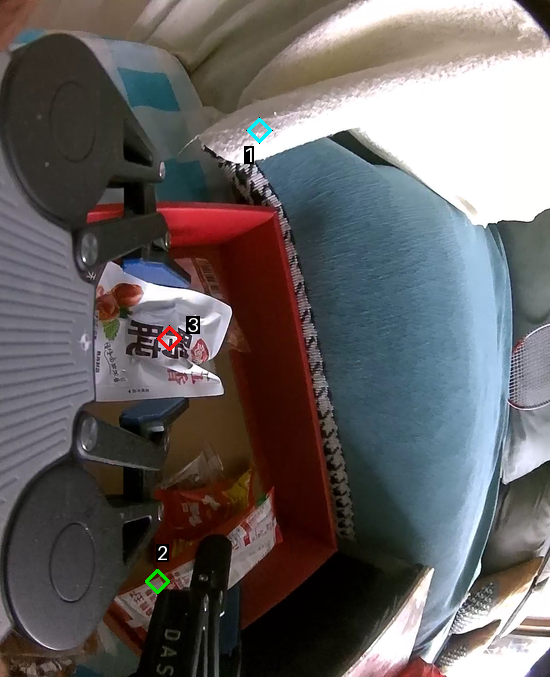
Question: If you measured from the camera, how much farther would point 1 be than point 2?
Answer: 2.2 centimetres.

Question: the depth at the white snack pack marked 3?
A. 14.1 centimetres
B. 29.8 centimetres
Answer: A. 14.1 centimetres

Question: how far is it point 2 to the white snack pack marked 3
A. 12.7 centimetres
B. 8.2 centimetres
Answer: A. 12.7 centimetres

